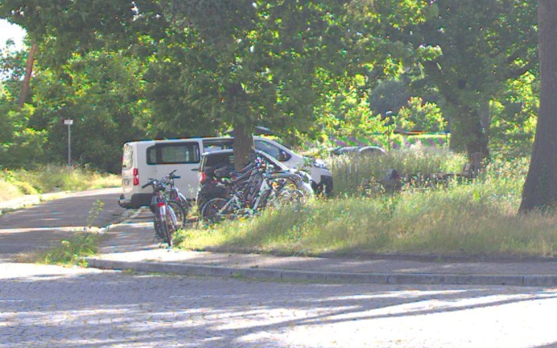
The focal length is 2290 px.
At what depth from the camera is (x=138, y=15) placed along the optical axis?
46788mm

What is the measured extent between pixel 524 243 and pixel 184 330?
390 inches

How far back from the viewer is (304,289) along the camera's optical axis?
24.2m

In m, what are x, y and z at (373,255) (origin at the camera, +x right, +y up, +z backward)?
(1.20, -1.03, -28.98)

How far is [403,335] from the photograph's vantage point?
17739 millimetres

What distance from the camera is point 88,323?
64.4ft

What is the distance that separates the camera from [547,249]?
27.3 metres

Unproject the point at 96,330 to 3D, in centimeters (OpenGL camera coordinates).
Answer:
(-150, -129, -1899)

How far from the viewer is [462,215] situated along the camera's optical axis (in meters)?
32.3

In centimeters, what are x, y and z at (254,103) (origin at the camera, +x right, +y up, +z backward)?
(-49, 143, -4679)

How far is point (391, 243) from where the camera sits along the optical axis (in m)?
29.4

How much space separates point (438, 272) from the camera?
85.8 ft

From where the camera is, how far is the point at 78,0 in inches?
1796
